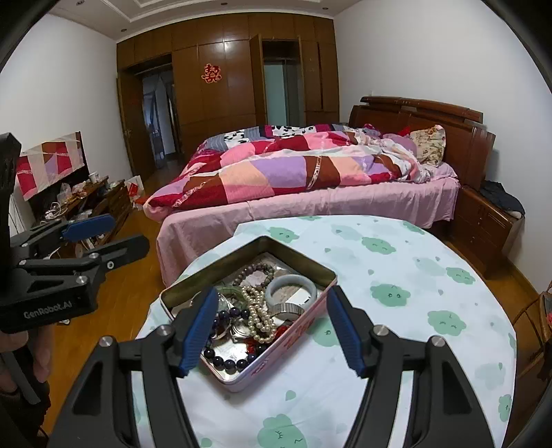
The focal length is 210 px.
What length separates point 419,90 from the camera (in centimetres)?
135.6

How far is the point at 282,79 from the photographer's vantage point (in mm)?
3188

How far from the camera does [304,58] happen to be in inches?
93.33

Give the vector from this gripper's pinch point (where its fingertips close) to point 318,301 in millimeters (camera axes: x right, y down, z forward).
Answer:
(57, 42, 107)

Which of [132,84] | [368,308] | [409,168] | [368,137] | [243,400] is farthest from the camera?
[132,84]

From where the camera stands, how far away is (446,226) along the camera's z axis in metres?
1.186

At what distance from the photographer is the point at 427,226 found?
1.102m

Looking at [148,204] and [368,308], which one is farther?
[148,204]

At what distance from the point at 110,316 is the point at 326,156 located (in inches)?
59.95

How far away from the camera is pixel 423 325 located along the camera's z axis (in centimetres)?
21.6

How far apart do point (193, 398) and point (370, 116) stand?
278.8 cm

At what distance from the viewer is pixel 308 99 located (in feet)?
9.142

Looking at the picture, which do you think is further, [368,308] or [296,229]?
[296,229]

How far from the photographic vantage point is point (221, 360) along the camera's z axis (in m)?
0.203

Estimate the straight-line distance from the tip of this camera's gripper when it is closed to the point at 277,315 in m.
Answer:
0.149

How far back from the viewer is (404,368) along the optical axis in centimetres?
5.8

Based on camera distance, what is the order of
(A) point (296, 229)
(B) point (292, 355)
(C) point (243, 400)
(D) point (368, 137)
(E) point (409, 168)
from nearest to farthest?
(C) point (243, 400) < (B) point (292, 355) < (A) point (296, 229) < (E) point (409, 168) < (D) point (368, 137)

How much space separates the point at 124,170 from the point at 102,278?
129.56 inches

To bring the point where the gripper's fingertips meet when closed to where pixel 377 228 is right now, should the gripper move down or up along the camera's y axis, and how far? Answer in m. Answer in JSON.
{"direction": "up", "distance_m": 0.051}

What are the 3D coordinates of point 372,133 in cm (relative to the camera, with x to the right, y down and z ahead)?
(102.0, -100.9, 174.3)

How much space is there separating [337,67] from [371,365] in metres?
3.951

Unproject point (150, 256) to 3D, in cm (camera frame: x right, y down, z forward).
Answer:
(-86.7, 15.8, 137.3)

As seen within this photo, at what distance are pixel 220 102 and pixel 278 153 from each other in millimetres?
2307

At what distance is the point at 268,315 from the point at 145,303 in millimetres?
1095

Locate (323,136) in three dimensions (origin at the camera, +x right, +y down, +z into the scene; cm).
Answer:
(36.0, -65.6, 126.0)

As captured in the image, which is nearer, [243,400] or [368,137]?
[243,400]

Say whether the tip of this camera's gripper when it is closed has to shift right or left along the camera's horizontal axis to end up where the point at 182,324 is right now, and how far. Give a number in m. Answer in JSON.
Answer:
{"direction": "left", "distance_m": 0.039}
